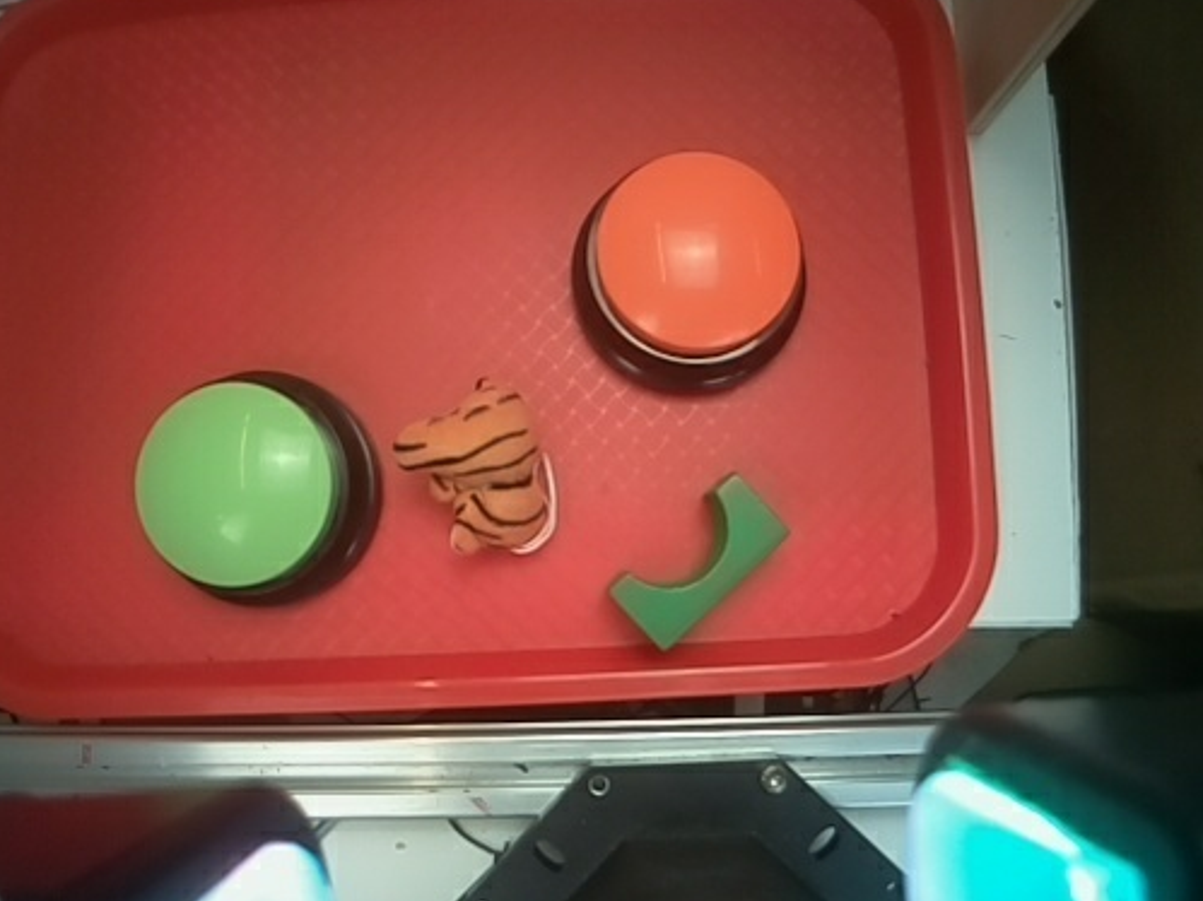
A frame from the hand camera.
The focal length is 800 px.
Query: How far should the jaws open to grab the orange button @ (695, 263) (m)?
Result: around 0.07 m
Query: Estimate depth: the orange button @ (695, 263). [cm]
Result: around 27 cm
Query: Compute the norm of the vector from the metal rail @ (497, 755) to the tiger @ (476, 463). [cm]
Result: around 11 cm
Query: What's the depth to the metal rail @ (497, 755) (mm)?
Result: around 293 mm
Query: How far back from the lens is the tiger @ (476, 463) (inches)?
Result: around 10 in
